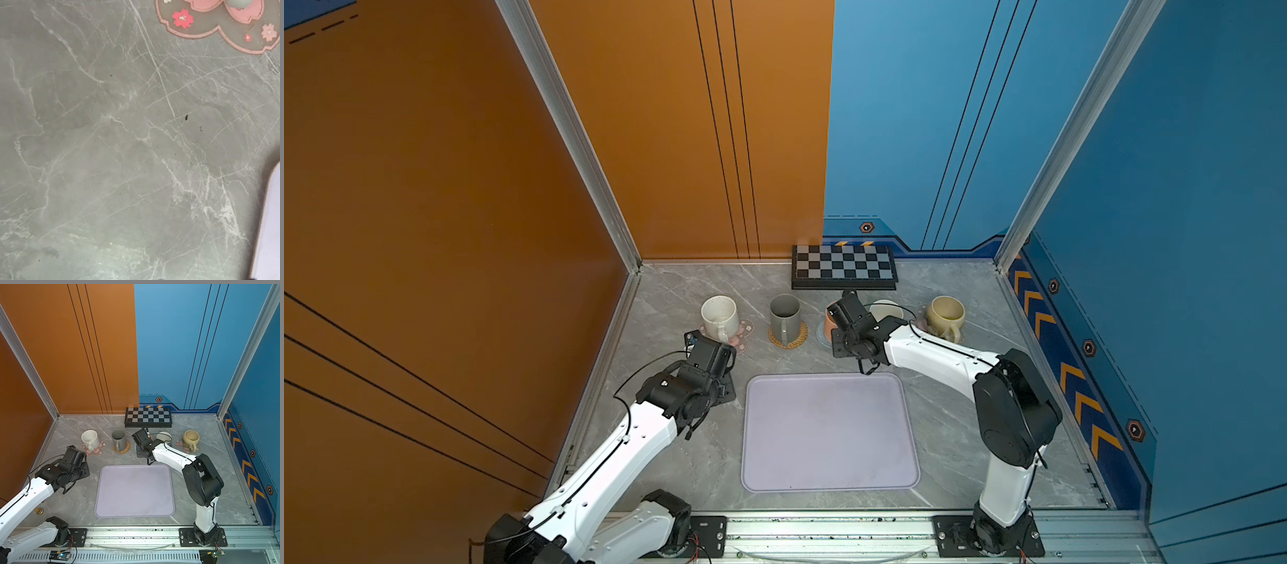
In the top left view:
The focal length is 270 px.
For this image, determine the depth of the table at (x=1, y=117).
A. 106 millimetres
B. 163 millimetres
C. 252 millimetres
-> C. 252 millimetres
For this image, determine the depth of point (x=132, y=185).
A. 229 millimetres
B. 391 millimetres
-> A. 229 millimetres
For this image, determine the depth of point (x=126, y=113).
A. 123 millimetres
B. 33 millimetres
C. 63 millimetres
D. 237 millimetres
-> D. 237 millimetres
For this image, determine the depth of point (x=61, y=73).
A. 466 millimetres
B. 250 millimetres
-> B. 250 millimetres
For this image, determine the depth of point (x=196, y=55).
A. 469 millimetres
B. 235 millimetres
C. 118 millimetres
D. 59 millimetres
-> B. 235 millimetres
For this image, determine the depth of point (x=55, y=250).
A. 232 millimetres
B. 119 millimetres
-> A. 232 millimetres
